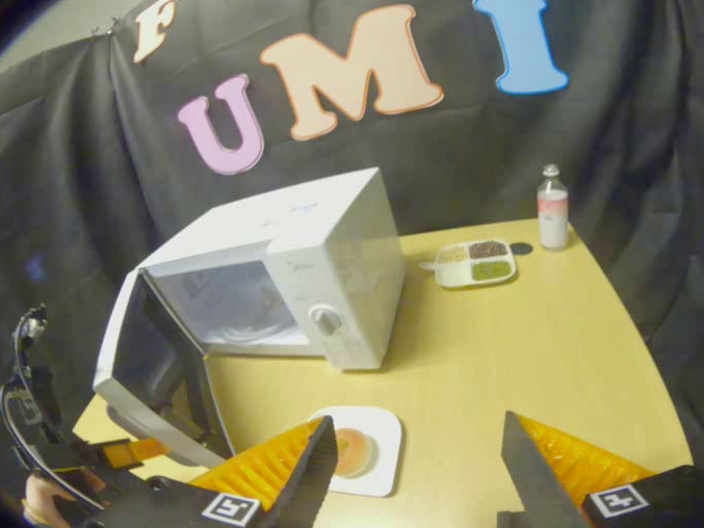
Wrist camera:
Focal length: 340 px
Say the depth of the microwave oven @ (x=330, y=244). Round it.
15 in
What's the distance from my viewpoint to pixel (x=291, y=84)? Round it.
27 in
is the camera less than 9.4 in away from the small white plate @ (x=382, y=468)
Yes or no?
no
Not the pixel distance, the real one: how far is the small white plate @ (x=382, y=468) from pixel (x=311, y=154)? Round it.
30 in
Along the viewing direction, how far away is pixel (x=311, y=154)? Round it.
31 in
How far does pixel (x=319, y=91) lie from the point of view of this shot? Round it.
27 in
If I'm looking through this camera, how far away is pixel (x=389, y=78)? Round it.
25 in
